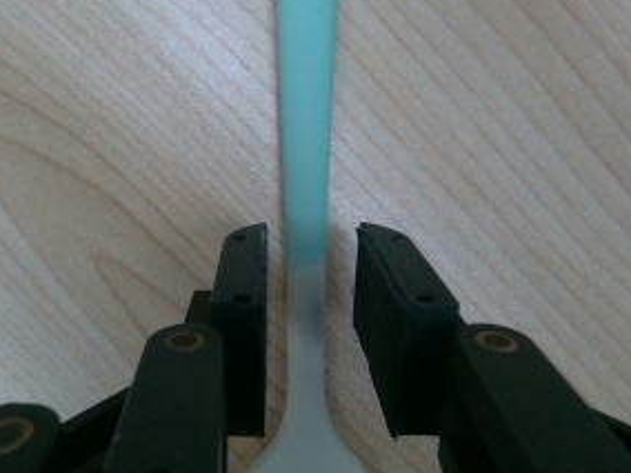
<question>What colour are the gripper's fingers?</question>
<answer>Black.</answer>
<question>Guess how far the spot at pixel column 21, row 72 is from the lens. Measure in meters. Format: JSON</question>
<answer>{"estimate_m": 0.106}</answer>
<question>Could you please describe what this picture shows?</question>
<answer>The picture shows a slender utensil, teal along one part and pale grey along the other, lying on a wood-grain surface between the two open fingers of a gripper.</answer>
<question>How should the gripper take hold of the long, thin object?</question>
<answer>Close gently on its narrow handle.</answer>
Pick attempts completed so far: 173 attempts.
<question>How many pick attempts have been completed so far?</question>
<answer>A total of 173 pick attempts have been completed so far.</answer>
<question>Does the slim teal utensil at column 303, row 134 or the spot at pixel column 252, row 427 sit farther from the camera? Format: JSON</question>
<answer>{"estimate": "slim teal utensil at column 303, row 134"}</answer>
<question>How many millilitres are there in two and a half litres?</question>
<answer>2,500 millilitres.</answer>
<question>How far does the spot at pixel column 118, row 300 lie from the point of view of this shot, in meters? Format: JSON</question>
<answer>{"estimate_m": 0.114}</answer>
